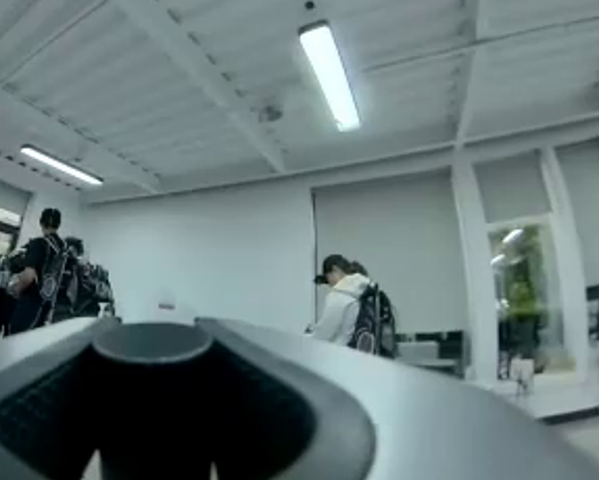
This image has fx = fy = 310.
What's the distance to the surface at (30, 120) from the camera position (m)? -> 2.240 meters.
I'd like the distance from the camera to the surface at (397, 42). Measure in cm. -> 215.6 centimeters.
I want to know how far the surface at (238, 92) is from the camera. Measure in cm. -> 250.4 centimeters.
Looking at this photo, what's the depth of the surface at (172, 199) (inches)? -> 170.0 inches.
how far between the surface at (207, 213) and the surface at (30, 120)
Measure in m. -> 2.545 meters.
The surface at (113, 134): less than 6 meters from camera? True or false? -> True.
